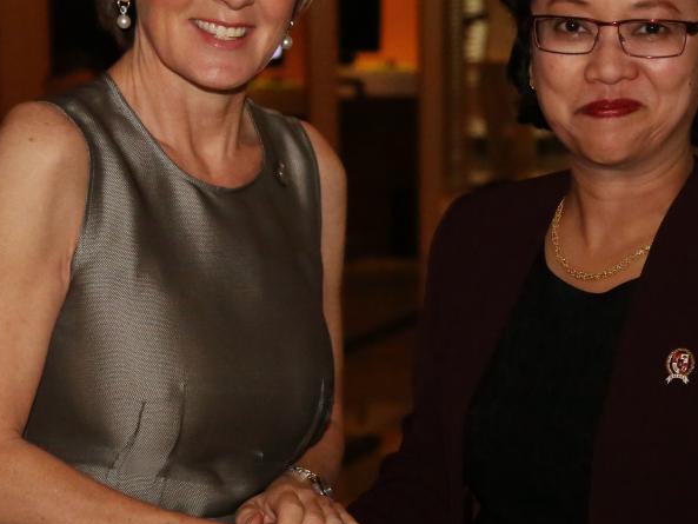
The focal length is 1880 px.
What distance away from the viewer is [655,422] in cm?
179

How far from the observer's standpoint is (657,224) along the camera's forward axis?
6.30 ft

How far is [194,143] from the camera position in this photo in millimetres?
1925

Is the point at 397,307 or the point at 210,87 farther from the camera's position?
the point at 397,307

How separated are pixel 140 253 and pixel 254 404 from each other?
0.63 ft

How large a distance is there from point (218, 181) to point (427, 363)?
0.31 meters

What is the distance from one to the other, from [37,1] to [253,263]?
21.9ft

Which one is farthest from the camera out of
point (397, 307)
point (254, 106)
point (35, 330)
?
point (397, 307)

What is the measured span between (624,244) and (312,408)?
37 centimetres

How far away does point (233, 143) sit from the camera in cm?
196

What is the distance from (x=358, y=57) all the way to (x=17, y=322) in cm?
949

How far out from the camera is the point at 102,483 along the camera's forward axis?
1788 millimetres

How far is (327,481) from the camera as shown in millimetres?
2023

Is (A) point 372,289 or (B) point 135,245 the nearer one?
(B) point 135,245

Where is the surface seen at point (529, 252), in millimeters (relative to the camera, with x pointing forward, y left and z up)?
(1988, -191, 10)

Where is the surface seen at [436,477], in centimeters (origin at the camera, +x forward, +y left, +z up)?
(205, -10, -24)

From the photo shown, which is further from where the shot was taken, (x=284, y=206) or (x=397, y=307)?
(x=397, y=307)

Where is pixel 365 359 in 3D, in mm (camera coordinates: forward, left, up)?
(8112, -71, -421)

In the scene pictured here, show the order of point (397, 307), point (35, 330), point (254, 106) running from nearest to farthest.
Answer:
point (35, 330)
point (254, 106)
point (397, 307)

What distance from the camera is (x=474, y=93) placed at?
17.2 meters

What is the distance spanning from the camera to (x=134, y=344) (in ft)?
5.88

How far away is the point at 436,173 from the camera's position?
9.99 meters

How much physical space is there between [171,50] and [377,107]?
949cm
